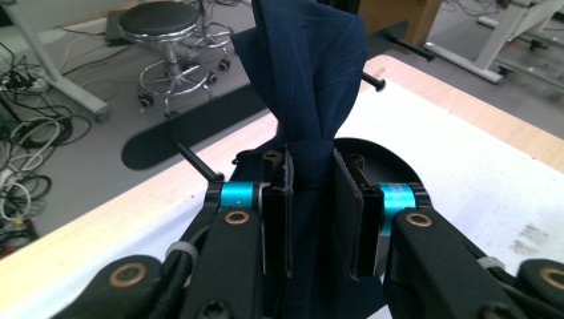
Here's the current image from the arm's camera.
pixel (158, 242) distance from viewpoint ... 306 mm
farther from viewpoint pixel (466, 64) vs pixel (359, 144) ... pixel (466, 64)
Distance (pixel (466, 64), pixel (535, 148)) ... 1693 mm
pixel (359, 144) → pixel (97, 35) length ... 2218 mm
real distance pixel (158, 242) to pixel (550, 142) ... 597 mm
